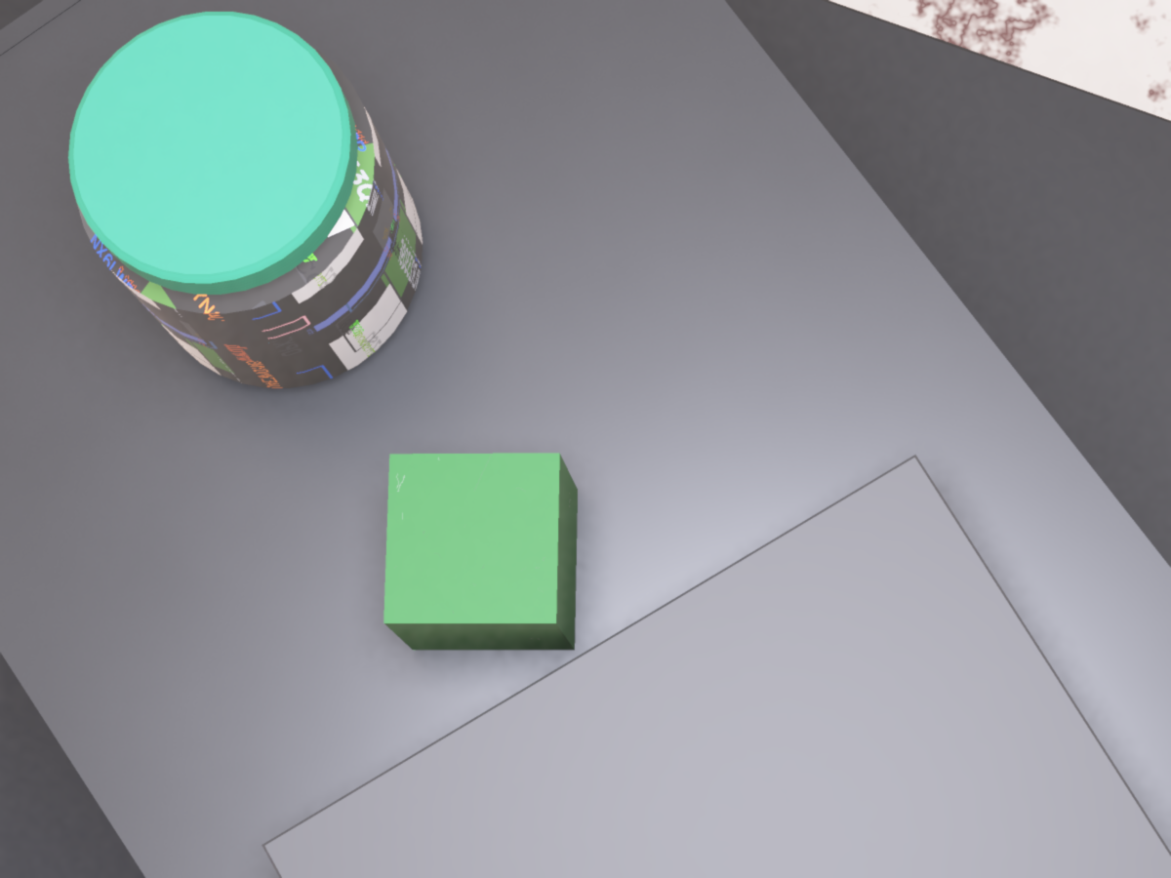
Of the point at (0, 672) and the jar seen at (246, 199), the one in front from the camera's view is the jar seen at (246, 199).
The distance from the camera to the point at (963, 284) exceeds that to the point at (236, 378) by 31 cm.
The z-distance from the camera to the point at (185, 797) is 82 cm.
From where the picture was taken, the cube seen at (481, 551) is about 77 cm away.
